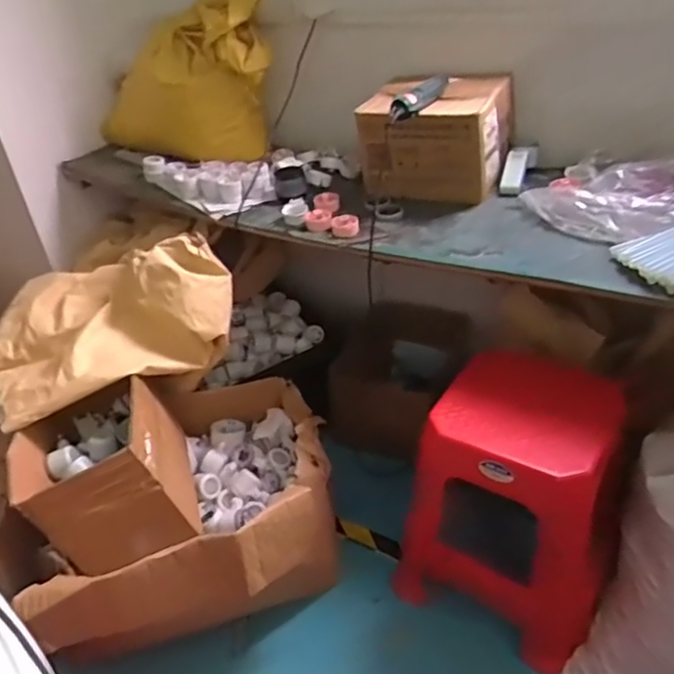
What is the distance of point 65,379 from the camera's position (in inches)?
46.87

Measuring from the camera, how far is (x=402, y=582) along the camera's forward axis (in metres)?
1.30

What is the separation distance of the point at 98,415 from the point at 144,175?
580 millimetres

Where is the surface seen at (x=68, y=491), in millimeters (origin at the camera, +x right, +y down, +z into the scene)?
(-469, 271, 1071)

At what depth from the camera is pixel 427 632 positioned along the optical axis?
1242mm

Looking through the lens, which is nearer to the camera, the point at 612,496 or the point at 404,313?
the point at 612,496

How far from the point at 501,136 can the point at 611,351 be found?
49.5cm

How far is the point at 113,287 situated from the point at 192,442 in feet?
1.30

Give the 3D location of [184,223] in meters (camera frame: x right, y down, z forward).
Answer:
(-0.374, -0.278, 1.515)

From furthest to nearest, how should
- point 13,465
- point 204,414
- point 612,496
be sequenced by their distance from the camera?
point 204,414
point 13,465
point 612,496

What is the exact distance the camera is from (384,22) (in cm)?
161.0

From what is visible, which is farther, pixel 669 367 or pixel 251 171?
pixel 251 171

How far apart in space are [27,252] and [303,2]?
1018 millimetres

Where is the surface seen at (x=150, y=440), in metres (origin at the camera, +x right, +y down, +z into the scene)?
(-0.347, 0.192, 1.147)

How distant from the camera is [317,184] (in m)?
1.41

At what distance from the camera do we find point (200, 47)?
4.529 feet

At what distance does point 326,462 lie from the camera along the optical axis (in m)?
1.31

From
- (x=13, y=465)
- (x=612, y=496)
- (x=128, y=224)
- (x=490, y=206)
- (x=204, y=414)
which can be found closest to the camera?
(x=612, y=496)

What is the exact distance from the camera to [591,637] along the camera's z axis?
45.13 inches

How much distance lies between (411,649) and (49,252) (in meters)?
1.27

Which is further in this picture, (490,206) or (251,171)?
(251,171)

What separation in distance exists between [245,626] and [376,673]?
0.27m

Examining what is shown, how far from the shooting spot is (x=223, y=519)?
1.26 meters
